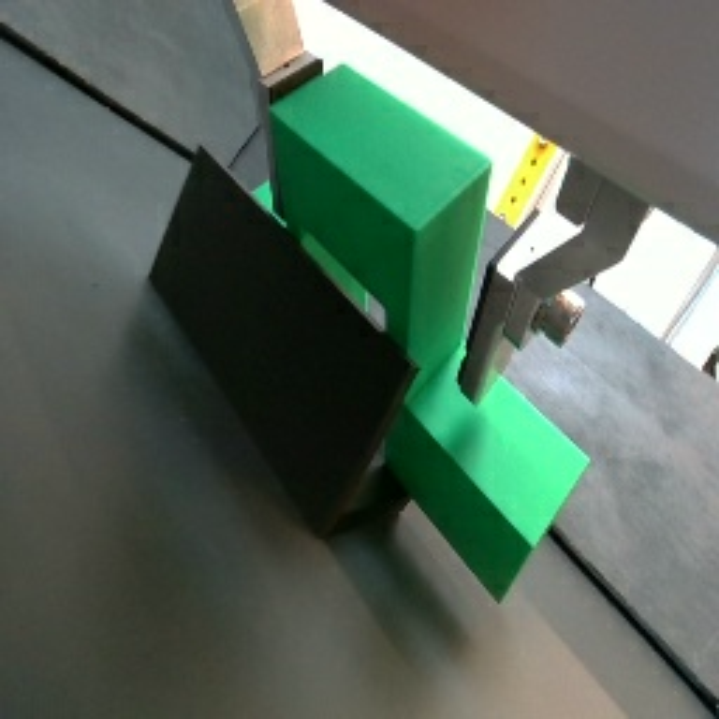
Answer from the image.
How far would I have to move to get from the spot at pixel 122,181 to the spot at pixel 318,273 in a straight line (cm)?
19.1 cm
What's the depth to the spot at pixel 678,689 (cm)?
24.9 cm
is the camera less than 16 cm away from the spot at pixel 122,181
no
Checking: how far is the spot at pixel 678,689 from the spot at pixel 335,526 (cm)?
24.4 cm
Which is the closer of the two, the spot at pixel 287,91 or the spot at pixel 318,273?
the spot at pixel 318,273
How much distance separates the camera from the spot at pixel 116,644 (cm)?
7.4 cm
